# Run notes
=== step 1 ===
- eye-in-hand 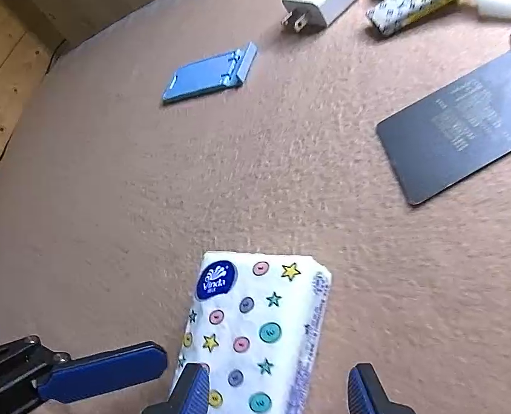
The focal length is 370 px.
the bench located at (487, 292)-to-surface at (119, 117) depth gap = 205 millimeters
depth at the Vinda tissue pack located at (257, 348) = 131 millimeters
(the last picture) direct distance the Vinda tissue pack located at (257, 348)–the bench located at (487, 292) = 92 millimeters
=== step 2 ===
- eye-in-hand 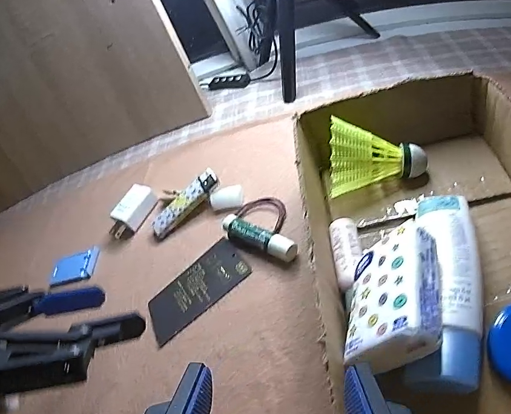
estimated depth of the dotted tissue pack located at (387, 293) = 176 millimeters
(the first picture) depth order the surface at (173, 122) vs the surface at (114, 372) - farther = The surface at (173, 122)
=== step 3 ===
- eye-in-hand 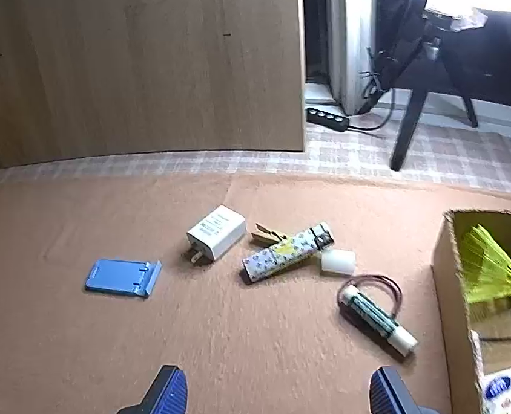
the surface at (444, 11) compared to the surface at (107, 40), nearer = The surface at (444, 11)
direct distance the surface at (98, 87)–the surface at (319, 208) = 350 millimeters
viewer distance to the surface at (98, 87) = 479 millimeters
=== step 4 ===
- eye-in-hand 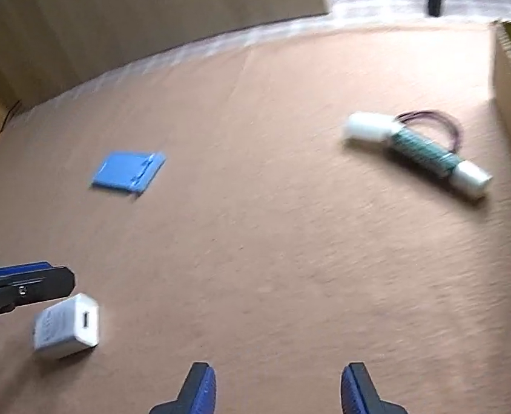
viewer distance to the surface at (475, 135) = 209 millimeters
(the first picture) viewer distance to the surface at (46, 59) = 598 millimeters
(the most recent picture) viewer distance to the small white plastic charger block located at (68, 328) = 211 millimeters
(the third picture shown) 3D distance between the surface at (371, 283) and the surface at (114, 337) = 229 millimeters
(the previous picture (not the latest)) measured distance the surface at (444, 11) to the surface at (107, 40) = 407 millimeters
